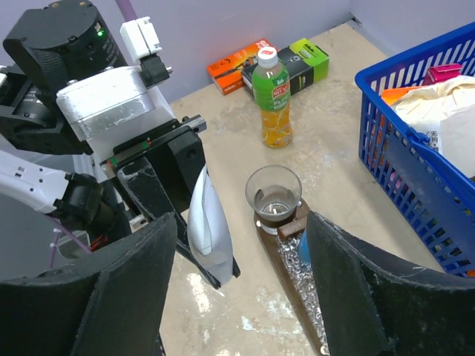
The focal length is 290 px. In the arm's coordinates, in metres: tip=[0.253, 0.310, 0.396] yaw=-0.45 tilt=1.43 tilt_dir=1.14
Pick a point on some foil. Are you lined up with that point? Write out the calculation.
Foil: pixel (299, 271)
Where the gripper would land if it went straight down: (281, 314)
Offset right in the picture ~ 0.033 m
Offset up in the picture ~ 0.044 m
Picture right, in the arm's axes = (cos(yaw), sin(yaw)) = (cos(-0.45), sin(-0.45)) = (0.900, -0.435)
Picture up, in the arm's axes = (-sin(yaw), cos(yaw)) = (0.435, 0.900)
Move = offset right * picture right + offset up * picture up = 0.033 * (0.900, -0.435) + 0.044 * (0.435, 0.900) = (0.049, 0.025) m
New position = tip + move = (0.253, 0.310) + (0.049, 0.025) = (0.302, 0.335) m
Distance to move = sqrt(0.049**2 + 0.025**2) = 0.055 m
Lined up (within 0.02 m)? 0.055 >= 0.02, so no
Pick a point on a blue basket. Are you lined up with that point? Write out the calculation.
Blue basket: pixel (429, 190)
Where the gripper would land if it went straight down: (281, 314)
Offset right in the picture ~ 0.214 m
Offset up in the picture ~ 0.130 m
Picture right, in the arm's axes = (cos(yaw), sin(yaw)) = (cos(-0.45), sin(-0.45)) = (0.900, -0.435)
Picture up, in the arm's axes = (-sin(yaw), cos(yaw)) = (0.435, 0.900)
Move = offset right * picture right + offset up * picture up = 0.214 * (0.900, -0.435) + 0.130 * (0.435, 0.900) = (0.249, 0.024) m
New position = tip + move = (0.253, 0.310) + (0.249, 0.024) = (0.502, 0.334) m
Distance to move = sqrt(0.249**2 + 0.024**2) = 0.250 m
Lined up (within 0.02 m)? 0.250 >= 0.02, so no
